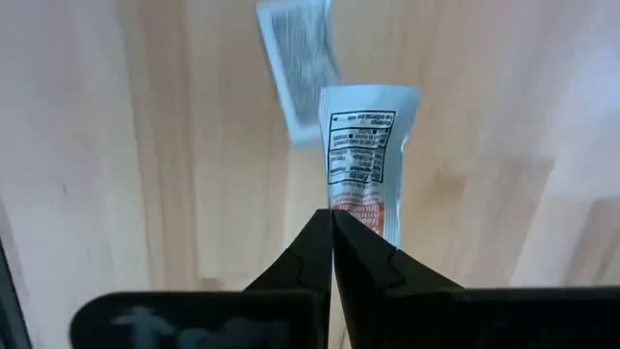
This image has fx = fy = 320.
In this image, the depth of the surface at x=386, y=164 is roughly 0.12 metres.
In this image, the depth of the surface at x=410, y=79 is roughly 0.14 metres.
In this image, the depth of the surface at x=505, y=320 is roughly 0.04 metres.
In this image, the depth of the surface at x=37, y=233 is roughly 0.16 metres.
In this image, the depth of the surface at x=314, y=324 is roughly 0.04 metres.
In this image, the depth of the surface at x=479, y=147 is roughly 0.15 metres.
